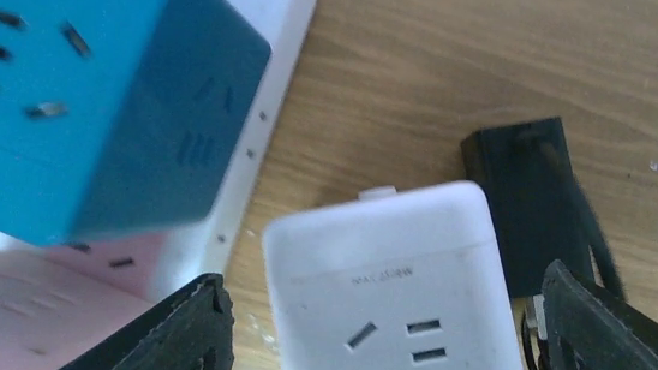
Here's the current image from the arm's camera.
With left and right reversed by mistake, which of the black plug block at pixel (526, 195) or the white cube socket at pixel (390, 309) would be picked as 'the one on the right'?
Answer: the white cube socket
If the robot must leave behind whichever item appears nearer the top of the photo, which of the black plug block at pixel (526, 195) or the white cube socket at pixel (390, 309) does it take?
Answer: the white cube socket
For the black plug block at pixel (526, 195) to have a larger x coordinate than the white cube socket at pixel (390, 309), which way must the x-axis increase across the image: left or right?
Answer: right
